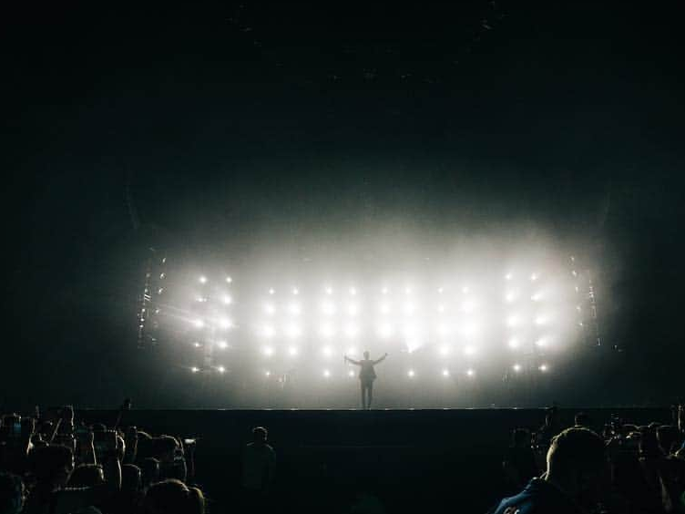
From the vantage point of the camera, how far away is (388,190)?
74.7 ft

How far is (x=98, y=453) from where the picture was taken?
567 cm

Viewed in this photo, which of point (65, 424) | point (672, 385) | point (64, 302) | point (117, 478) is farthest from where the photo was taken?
point (64, 302)

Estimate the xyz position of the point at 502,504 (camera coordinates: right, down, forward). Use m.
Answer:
(0.91, 1.40, 2.19)

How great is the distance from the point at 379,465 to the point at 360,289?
50.8 ft

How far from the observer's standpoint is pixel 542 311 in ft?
68.6

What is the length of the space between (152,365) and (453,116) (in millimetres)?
19308

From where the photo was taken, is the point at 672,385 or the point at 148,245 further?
the point at 148,245

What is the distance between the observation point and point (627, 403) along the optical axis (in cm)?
1811

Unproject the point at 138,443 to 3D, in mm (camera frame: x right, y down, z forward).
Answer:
(-3336, 3077, 6798)

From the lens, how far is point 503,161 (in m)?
20.6

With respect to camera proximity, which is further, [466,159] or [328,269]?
[328,269]

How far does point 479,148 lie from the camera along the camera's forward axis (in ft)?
66.6

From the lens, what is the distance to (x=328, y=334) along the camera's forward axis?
78.6 feet

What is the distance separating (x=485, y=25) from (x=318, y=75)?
6.29 m

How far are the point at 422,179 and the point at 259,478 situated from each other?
17.7 metres

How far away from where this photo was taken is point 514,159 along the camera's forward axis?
66.6ft

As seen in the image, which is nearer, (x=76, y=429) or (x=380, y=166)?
(x=76, y=429)

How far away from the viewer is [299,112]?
19.4 metres

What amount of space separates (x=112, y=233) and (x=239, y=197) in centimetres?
666

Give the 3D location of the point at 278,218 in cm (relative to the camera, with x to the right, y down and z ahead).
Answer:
(-368, -223, 2437)

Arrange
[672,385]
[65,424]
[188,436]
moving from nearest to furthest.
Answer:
[65,424], [188,436], [672,385]

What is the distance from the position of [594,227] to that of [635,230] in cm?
184
